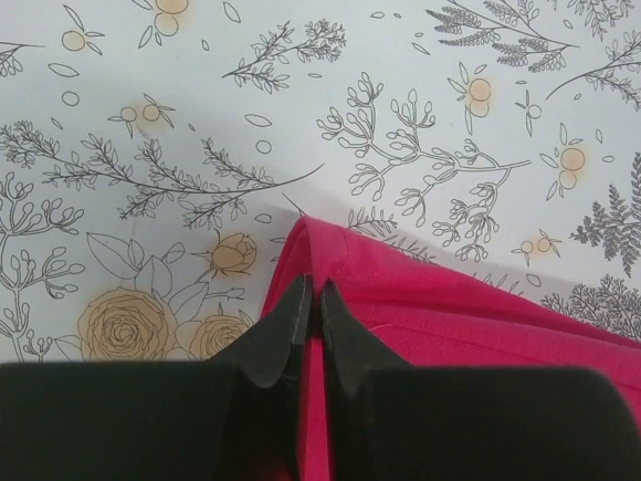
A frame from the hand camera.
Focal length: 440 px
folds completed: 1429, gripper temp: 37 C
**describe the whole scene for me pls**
A dark gripper reaches in from the bottom of the view, with its fingertips together at the edge of a bright pinkish-red fabric. The fabric lies on a white surface printed with line-drawn leaves, sprigs and flowers, some tinted pale orange.

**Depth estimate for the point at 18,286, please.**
17.5 centimeters

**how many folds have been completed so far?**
1429 folds have been completed.

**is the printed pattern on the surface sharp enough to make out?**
Yes, the line drawings are clear

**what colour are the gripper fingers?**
Black

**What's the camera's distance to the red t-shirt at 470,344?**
19.3 centimeters

